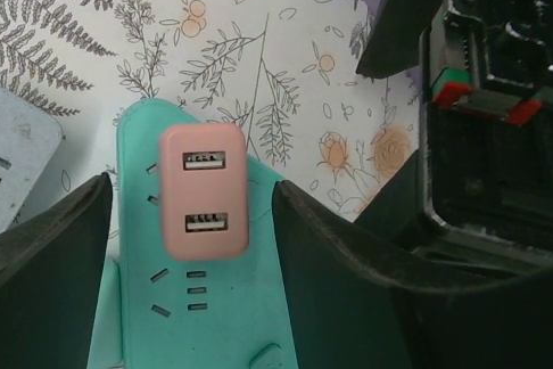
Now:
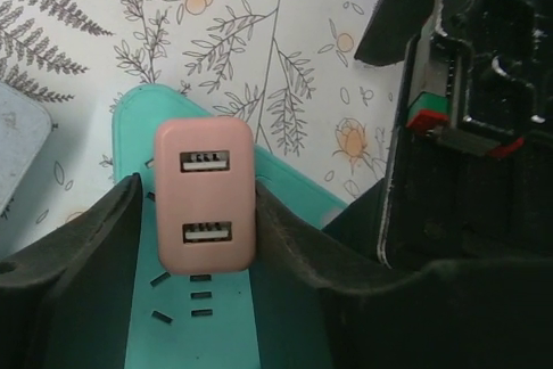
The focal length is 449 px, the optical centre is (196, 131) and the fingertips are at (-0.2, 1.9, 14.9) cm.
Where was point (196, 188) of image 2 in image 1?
[196, 184]
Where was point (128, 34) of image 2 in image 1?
[129, 55]
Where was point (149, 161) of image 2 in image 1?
[151, 167]
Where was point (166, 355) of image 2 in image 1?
[164, 346]
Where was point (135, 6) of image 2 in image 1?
[136, 29]
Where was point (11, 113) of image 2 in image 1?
[27, 124]
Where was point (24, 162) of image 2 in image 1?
[37, 168]
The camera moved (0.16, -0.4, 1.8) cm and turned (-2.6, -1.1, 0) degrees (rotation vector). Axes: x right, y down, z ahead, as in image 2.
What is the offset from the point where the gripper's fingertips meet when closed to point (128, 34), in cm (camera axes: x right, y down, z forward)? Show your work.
Match in image 1: (129, 55)
Lens distortion: small
Corrected for the turn = (129, 55) rotated by (2.6, 1.1, 0) degrees = (137, 34)
Disparity in x = 137 - 128 = 9 px, too small to triangulate
Estimated depth ≈ 18.6 cm
Right of the camera = (x - centre x) * depth / focal length = (128 - 196) * 18.6 / 449 = -2.8 cm
Down from the camera = (y - centre y) * depth / focal length = (34 - 131) * 18.6 / 449 = -4.0 cm
Offset = (right, down, depth) - fingertips = (-2.8, -4.0, 18.6) - (-0.2, 1.9, 14.9) = (-2.6, -5.9, 3.7) cm
If I closed now, would that point be between the fingertips? no
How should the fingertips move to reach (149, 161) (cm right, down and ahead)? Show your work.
Match in image 1: (151, 167)
Lens distortion: small
Corrected for the turn = (151, 167) rotated by (2.6, 1.1, 0) degrees = (160, 147)
Disparity in y = 147 - 161 = -14 px
Pixels from centre = 147 - 131 = 16 px
Depth = (focal length * move down - pixels from centre * move ahead) / disparity = (449 * (-0.4) - 16 * 1.8) / (-14) = (-179.6 - 28.8) / (-14) = -208.4 / (-14) = 14.9 cm
Right of the camera = (x - centre x) * depth / focal length = (149 - 196) * 14.9 / 449 = -1.6 cm
Down from the camera = (y - centre y) * depth / focal length = (161 - 131) * 14.9 / 449 = 1.0 cm
Offset = (right, down, depth) - fingertips = (-1.6, 1.0, 14.9) - (-0.2, 1.9, 14.9) = (-1.4, -0.9, 0.0) cm
If I closed now, would that point be between the fingertips? maybe
